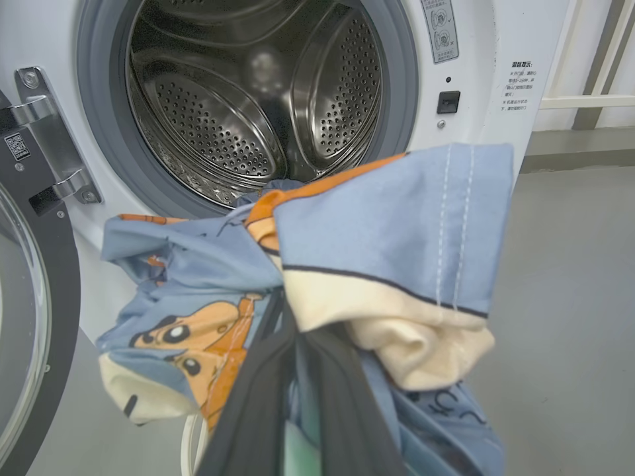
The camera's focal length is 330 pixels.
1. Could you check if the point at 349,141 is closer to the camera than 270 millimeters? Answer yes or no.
no
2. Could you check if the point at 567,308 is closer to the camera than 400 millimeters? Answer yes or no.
no
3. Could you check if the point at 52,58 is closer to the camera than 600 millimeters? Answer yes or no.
yes
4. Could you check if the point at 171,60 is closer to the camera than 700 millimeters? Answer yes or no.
yes
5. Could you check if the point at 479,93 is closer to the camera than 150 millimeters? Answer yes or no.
no
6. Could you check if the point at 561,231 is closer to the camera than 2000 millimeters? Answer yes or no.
yes
